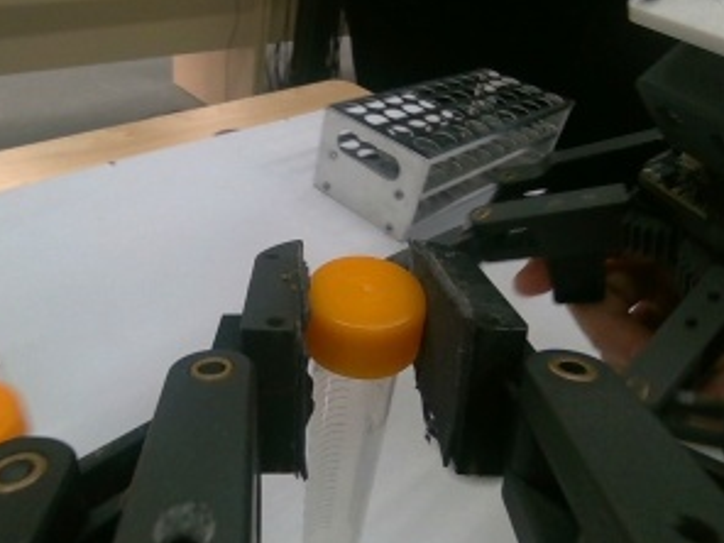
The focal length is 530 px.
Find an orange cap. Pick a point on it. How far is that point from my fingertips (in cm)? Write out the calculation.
Where the fingertips would meet: at (349, 288), depth ≈ 11.2 cm
Orange cap: at (365, 294), depth ≈ 8.6 cm
Ahead = object depth - fingertip depth = 8.6 - 11.2 = -2.6 cm
Right of the fingertips ≈ 0.0 cm
Down from the fingertips ≈ 0.1 cm
Straight-line distance = √(ahead² + right² + down²) = √((-2.6)² + 0.0² + 0.1²) = 2.6 cm
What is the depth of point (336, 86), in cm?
71.9
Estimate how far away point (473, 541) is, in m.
0.24
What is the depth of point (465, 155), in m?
0.41
